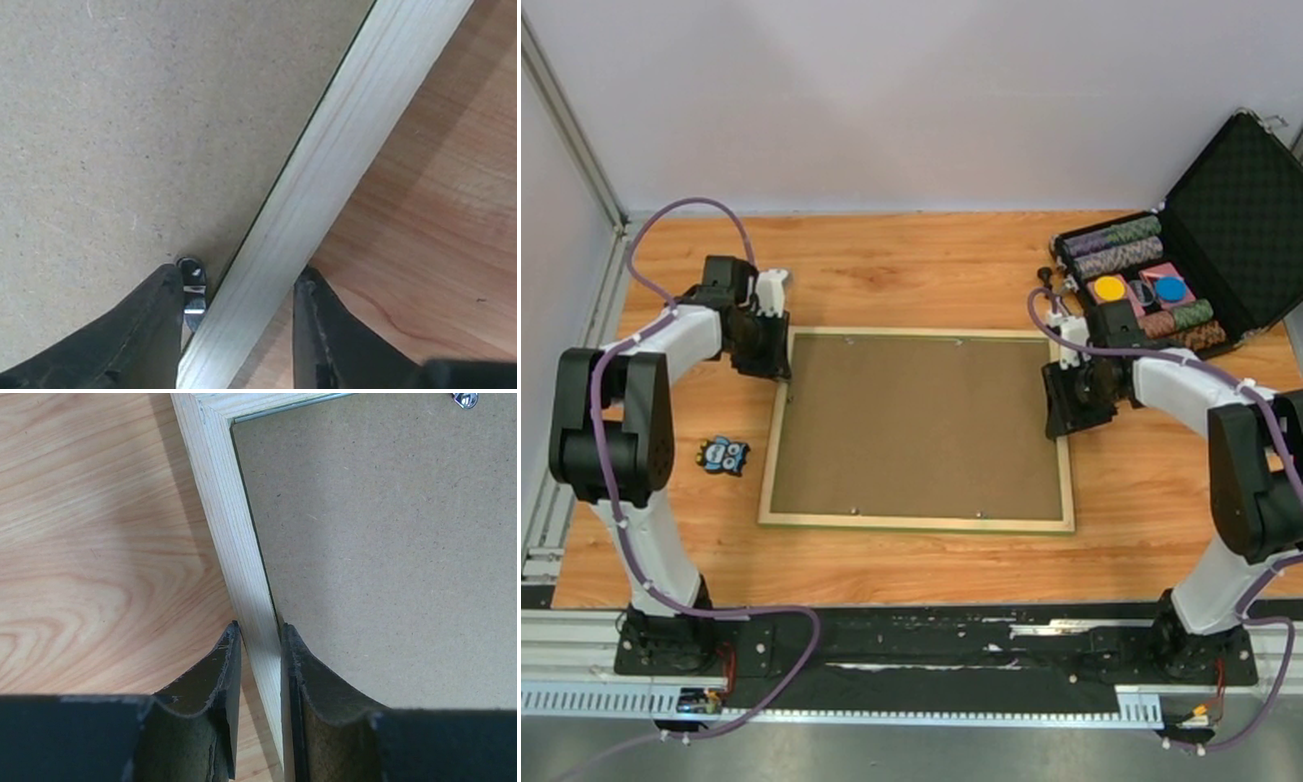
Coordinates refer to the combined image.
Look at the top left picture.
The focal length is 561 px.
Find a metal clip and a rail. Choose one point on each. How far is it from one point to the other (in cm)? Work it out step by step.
Metal clip: pixel (191, 293), depth: about 14.8 cm
Rail: pixel (383, 45), depth: about 10.6 cm
Difference in the image plane: about 6.7 cm
Depth difference = 14.8 - 10.6 = 4.2 cm
Total distance = sqrt(difference in the image plane^2 + depth difference^2) = sqrt(6.7^2 + 4.2^2) = 7.9 cm
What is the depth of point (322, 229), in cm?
12.6
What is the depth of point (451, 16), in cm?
10.1
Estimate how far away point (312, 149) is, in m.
0.12
